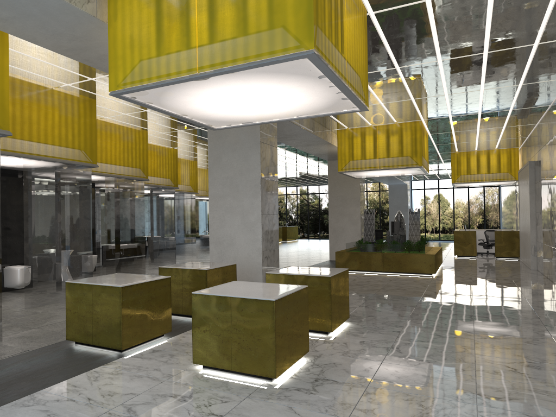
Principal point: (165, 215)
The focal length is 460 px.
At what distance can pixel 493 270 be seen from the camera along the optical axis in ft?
63.9

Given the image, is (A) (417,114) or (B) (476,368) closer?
(B) (476,368)

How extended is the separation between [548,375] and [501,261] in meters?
20.0

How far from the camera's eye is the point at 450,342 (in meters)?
8.22

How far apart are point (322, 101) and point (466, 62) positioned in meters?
5.99

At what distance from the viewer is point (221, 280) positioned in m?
10.7

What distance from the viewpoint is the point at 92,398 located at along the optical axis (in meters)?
5.80

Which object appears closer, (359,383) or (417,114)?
(359,383)

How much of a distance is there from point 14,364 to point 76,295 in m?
1.53

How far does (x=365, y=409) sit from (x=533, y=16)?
8023 mm

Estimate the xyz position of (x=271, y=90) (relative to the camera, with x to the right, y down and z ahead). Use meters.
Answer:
(1.59, -1.87, 6.94)

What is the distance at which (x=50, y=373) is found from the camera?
678 cm

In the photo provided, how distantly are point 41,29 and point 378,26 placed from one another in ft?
20.9

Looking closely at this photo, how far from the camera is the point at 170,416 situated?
17.2 ft

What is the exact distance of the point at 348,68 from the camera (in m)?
6.83

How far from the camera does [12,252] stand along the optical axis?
15.0m

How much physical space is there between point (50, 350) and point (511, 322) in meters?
9.42

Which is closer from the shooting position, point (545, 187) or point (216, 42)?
point (216, 42)

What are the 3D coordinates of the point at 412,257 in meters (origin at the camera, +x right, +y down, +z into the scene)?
(9.57, 1.61, 17.93)

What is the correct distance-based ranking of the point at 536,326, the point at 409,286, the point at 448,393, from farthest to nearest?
the point at 409,286 → the point at 536,326 → the point at 448,393

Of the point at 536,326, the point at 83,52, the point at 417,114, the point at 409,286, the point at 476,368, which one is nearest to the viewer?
the point at 476,368

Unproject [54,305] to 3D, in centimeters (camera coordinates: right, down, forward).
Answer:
(-294, 239, 1225)

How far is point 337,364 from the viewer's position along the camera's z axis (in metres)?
7.09
